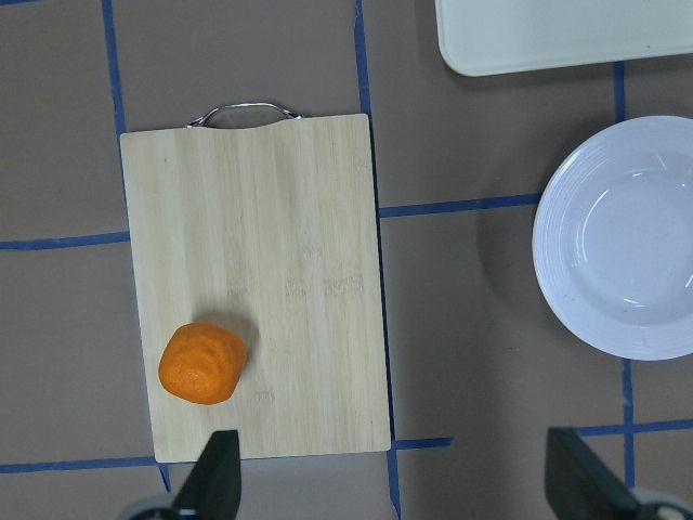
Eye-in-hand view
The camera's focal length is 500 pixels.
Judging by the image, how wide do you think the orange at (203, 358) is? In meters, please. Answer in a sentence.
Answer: The orange at (203, 358) has a width of 0.069 m.
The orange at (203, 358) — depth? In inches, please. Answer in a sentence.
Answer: The z-distance from the camera to the orange at (203, 358) is 17.0 in.
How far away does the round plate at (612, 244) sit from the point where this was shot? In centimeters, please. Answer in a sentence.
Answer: In this image, the depth of the round plate at (612, 244) is roughly 48.9 cm.
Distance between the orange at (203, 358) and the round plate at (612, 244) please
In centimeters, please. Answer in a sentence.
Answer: As the crow flies, the orange at (203, 358) to the round plate at (612, 244) is 39.9 cm.
